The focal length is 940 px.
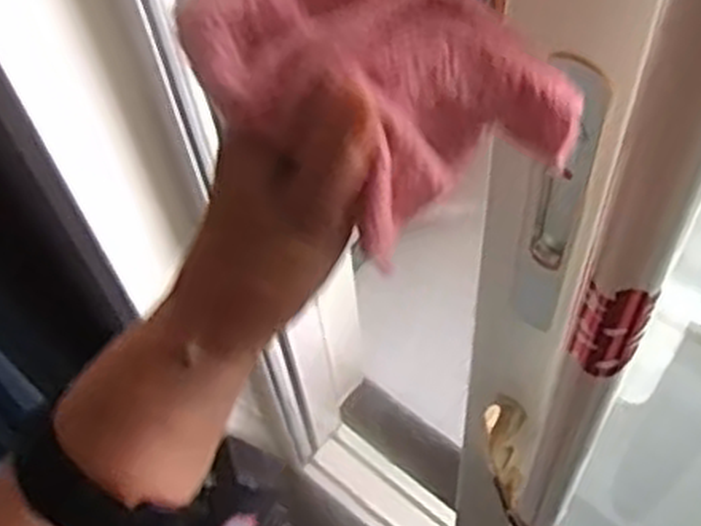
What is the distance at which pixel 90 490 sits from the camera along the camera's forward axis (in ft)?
1.138

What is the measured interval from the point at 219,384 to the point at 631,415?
1155mm

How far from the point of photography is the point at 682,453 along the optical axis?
1.404 meters

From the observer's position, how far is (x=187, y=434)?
35.3 cm

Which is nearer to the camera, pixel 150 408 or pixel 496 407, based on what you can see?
pixel 150 408

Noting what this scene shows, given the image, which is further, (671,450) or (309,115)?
(671,450)

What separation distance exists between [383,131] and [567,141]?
76 millimetres

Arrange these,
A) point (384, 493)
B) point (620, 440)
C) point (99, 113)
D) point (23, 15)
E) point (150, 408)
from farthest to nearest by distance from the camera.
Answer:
1. point (384, 493)
2. point (620, 440)
3. point (99, 113)
4. point (23, 15)
5. point (150, 408)

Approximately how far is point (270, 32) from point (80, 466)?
168 millimetres

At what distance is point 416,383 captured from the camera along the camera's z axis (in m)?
1.838

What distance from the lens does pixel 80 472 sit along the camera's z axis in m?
0.343

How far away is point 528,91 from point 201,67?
114 millimetres

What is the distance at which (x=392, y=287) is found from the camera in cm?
181.8

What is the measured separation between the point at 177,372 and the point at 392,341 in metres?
1.521

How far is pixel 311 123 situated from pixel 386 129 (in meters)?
0.026

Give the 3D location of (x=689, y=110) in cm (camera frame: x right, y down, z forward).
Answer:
(9.9, -4.4, 27.0)

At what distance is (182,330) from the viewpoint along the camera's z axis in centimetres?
33.6

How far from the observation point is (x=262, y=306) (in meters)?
0.332

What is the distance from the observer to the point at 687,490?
1.382m

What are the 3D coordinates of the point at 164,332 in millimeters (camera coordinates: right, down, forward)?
(-67, 25, 339)

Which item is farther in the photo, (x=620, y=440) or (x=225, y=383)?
(x=620, y=440)

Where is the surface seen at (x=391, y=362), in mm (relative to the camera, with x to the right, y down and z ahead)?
(80, 195, 1849)

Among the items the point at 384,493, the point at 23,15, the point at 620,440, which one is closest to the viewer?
the point at 23,15
